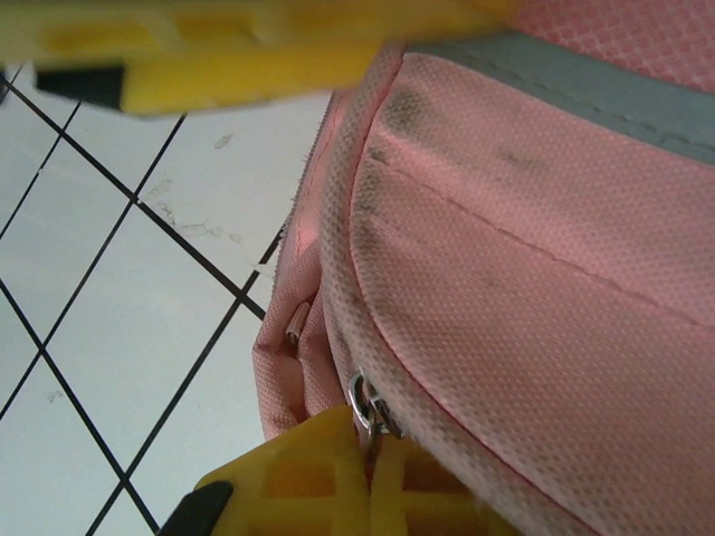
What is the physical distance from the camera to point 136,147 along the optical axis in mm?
247

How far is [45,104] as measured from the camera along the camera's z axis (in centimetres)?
30.3

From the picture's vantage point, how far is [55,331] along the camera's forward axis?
0.243m

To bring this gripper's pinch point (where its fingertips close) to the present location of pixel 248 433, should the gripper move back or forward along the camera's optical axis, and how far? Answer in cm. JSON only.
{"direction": "forward", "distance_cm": 8.1}

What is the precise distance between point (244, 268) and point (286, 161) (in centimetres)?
5.1

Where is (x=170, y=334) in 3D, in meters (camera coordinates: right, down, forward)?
(-0.087, 0.029, 0.204)

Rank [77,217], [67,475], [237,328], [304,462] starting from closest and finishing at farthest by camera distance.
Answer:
[304,462] < [237,328] < [67,475] < [77,217]

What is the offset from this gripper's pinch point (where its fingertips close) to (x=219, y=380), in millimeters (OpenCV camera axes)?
(-60, 11, 93)

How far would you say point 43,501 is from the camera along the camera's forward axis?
8.56 inches

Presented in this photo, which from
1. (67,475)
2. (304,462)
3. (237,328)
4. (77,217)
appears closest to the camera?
(304,462)

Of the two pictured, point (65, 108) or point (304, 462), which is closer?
point (304, 462)

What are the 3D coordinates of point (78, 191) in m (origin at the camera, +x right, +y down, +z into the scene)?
(-0.167, -0.049, 0.262)

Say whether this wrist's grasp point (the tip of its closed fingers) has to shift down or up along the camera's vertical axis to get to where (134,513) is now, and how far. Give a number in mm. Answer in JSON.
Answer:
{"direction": "down", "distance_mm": 71}

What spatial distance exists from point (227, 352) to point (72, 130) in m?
0.202

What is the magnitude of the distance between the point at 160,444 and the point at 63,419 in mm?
72

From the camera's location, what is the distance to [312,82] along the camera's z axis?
97 millimetres

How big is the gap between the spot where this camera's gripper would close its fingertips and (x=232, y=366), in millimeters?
106

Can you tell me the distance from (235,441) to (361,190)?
0.442 feet

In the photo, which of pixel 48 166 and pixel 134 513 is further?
pixel 48 166

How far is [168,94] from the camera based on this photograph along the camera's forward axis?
0.094 m

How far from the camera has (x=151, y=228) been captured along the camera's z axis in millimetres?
226

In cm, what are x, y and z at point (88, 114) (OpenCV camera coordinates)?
(-17.0, -10.0, 27.7)

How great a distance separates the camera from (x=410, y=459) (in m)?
0.070

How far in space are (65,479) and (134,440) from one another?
0.050 metres

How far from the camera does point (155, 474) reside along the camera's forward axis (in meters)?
0.190

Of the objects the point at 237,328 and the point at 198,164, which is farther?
the point at 198,164

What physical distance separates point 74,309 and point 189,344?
91mm
